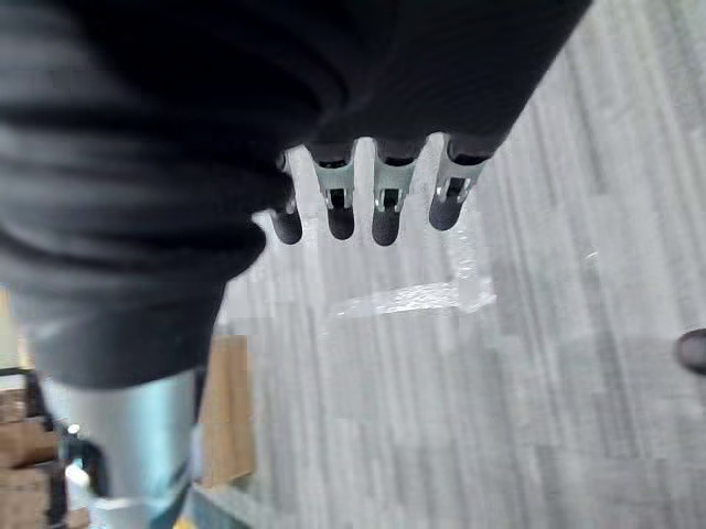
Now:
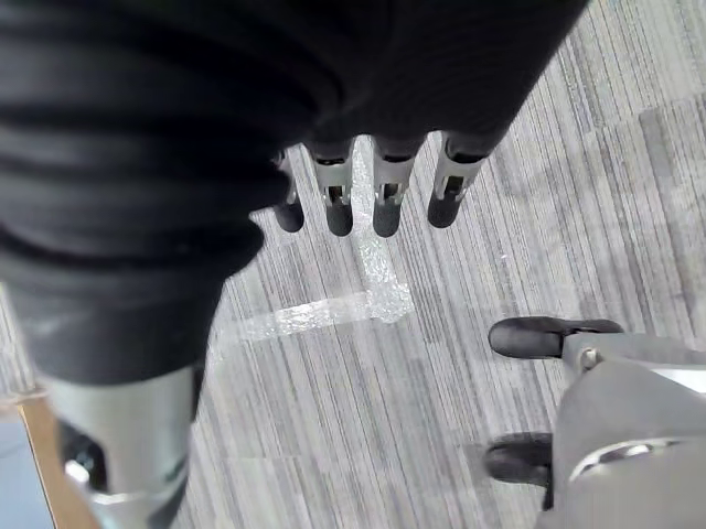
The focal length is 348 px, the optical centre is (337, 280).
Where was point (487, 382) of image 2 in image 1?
[563, 383]
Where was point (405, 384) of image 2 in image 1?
[479, 373]
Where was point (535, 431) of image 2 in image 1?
[615, 444]
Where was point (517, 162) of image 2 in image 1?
[615, 160]
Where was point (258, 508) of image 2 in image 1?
[341, 465]
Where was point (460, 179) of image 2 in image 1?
on the gripper
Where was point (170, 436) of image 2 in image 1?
on the gripper
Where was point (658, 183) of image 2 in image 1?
out of view
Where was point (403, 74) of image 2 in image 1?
on the gripper
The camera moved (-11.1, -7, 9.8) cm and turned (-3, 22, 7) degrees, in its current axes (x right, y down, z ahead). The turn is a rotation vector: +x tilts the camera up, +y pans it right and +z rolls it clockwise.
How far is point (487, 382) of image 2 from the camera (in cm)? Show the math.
Match in image 1: (563, 383)
Lens distortion: small
Without the rotation = (563, 383) rotated by (3, -22, -7) degrees = (411, 333)
Shift in x = 411 − 487 = -76 px
Pixels from centre = 411 − 337 = 74 px
Depth = (focal length × move right − pixels from centre × move ahead) / shift = (348 × (-11.1) − 74 × 9.8) / (-76) = (-3862.8 − 725.2) / (-76) = -4588 / (-76) = 60.4 cm
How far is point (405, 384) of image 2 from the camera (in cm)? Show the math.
Match in image 1: (479, 373)
Lens distortion: small
Without the rotation = (479, 373) rotated by (3, -22, -7) degrees = (346, 339)
Shift in x = 346 − 405 = -59 px
Pixels from centre = 346 − 337 = 9 px
Depth = (focal length × move right − pixels from centre × move ahead) / shift = (348 × (-11.1) − 9 × 9.8) / (-59) = (-3862.8 − 88.2) / (-59) = -3951 / (-59) = 67.0 cm
